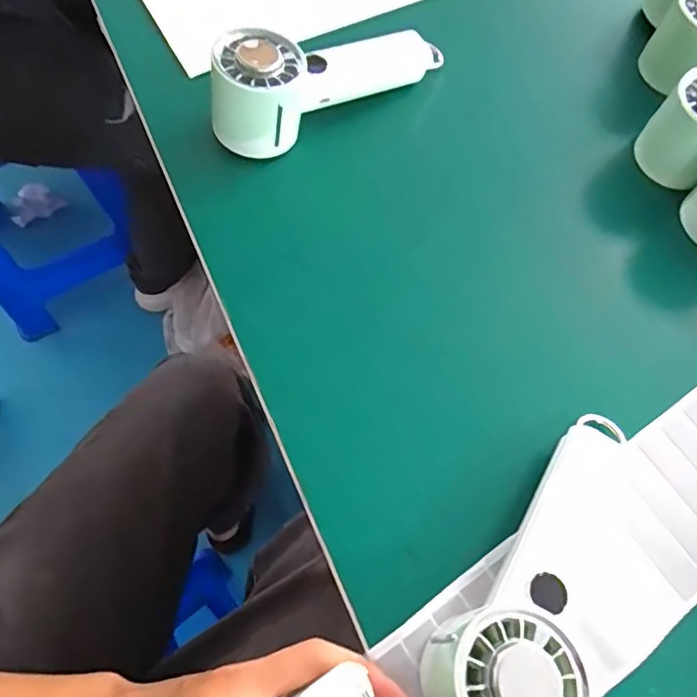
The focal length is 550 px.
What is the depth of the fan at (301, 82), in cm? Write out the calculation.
Edges: (211, 60), (444, 60)
True size ≈ 16.9 cm
Apparent size = 444 − 211 = 233 px
Distance from the camera = focal length × true size ÷ apparent size = 550 × 16.9 ÷ 233 = 39.9 cm
